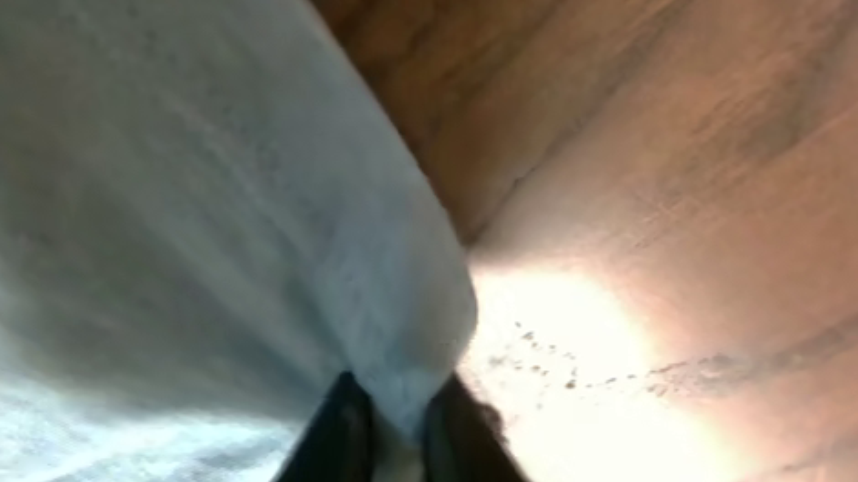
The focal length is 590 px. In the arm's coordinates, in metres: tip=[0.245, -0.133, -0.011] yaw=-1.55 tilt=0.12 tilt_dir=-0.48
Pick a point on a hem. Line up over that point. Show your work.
Hem: at (303, 92)
Where the gripper would land: (391, 415)
Offset right in the image ≈ -0.012 m
Offset up in the image ≈ 0.052 m
Image right, in the arm's axes = (cos(yaw), sin(yaw)) = (cos(-1.55), sin(-1.55)) = (0.021, -1.000)
Image up, in the arm's axes = (-sin(yaw), cos(yaw)) = (1.000, 0.021)
Move = offset right × image right + offset up × image up = -0.012 × (0.021, -1.000) + 0.052 × (1.000, 0.021) = (0.052, 0.013) m
Goal = tip + move = (0.245, -0.133) + (0.052, 0.013) = (0.297, -0.120) m
Distance to move = √(0.052² + 0.013²) = 0.054 m
Already lined up (within 0.02 m)? 0.054 ≥ 0.02, so no
